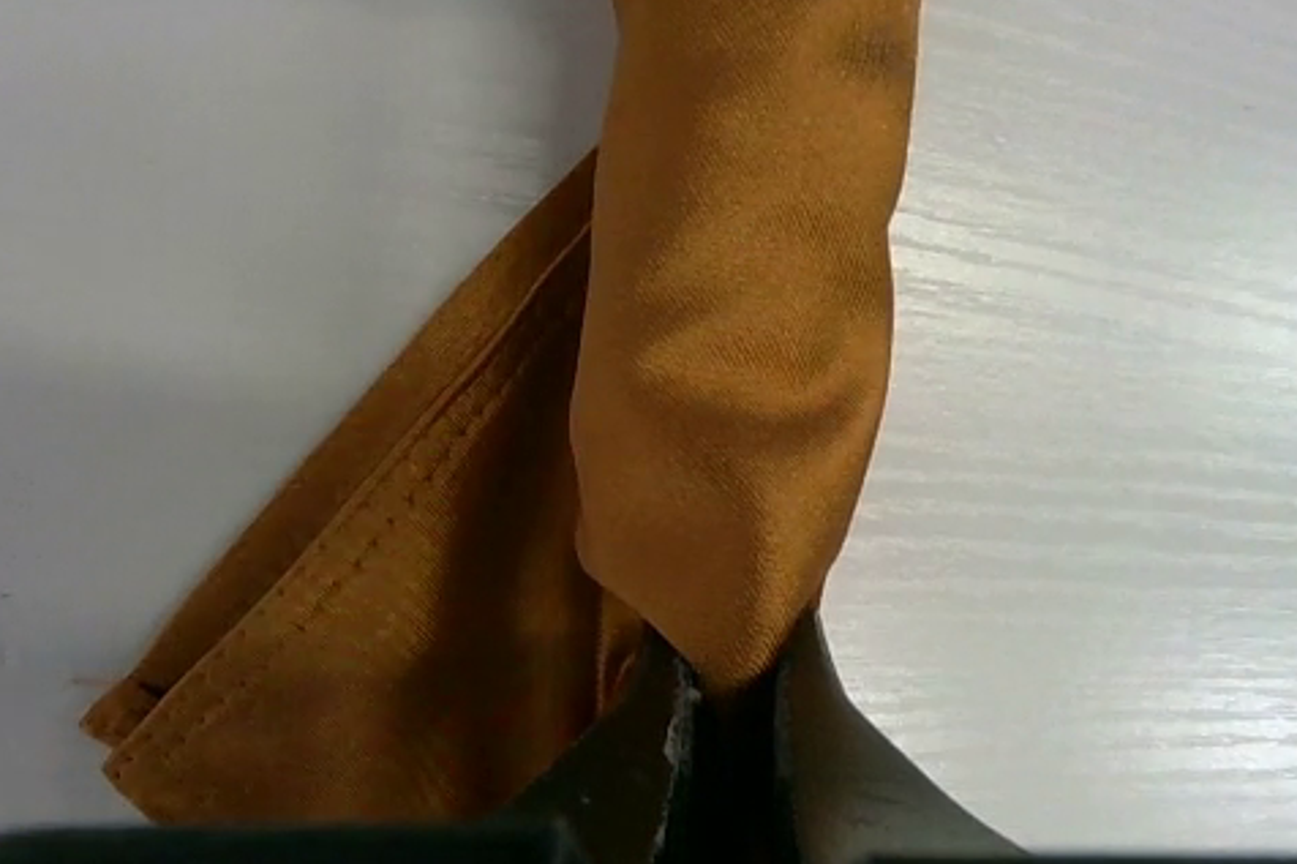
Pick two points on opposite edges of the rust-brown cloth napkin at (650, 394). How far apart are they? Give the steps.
Actual size ≈ 6.0 cm
Endpoints: (462, 284), (852, 513)
Apparent size = √((852 − 462)² + (513 − 284)²) = 452 px
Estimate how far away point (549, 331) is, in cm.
14.6
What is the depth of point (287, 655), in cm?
13.9
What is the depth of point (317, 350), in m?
0.138
